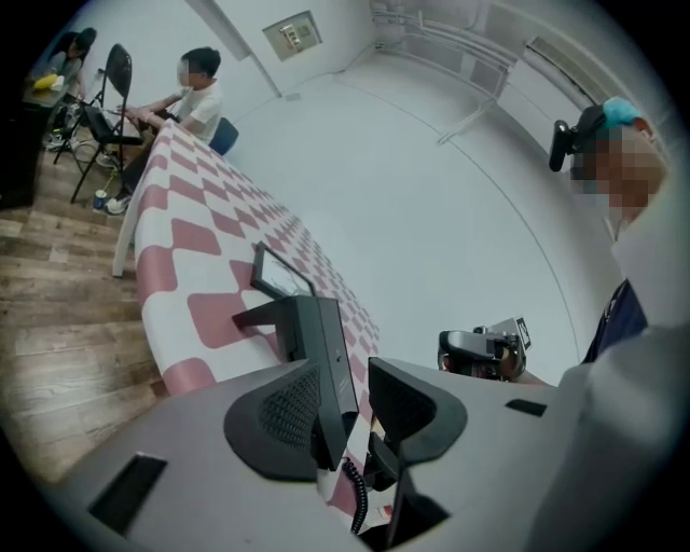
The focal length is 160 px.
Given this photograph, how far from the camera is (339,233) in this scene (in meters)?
1.108

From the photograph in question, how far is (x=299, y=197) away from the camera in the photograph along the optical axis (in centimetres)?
120.2

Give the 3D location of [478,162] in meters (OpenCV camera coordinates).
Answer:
(1.039, -0.892, 0.886)

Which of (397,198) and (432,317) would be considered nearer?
(432,317)

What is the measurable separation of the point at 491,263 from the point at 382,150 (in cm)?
114.6

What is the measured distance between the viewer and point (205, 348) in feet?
0.409

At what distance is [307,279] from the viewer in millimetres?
472

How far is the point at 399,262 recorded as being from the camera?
1005 millimetres

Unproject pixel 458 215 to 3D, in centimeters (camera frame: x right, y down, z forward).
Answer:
(77.1, -41.8, 92.2)

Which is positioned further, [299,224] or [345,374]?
[299,224]

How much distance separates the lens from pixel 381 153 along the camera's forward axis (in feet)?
3.511

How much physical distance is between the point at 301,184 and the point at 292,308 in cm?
135.3

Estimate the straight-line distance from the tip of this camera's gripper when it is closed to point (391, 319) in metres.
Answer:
0.959

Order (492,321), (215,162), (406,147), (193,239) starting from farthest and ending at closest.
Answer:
1. (406,147)
2. (492,321)
3. (215,162)
4. (193,239)

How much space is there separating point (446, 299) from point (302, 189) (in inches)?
52.42

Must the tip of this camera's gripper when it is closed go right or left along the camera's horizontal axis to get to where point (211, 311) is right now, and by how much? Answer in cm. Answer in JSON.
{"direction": "left", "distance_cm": 16.3}

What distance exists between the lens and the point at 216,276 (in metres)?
0.194

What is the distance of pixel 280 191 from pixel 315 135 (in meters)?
0.649

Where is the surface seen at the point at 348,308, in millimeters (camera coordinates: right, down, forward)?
(21, 139, 701)

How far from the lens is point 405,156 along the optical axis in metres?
1.024

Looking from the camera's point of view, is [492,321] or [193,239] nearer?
[193,239]

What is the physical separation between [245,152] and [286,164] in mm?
742

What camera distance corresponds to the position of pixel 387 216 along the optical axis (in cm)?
103.7

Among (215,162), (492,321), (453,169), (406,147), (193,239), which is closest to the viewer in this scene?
(193,239)

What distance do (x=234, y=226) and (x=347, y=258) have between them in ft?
2.680

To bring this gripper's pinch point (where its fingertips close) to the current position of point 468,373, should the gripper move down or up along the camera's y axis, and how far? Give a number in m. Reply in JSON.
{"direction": "down", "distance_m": 0.092}

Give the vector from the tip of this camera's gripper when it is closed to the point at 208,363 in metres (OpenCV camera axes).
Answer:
(-0.137, 0.030, 0.008)
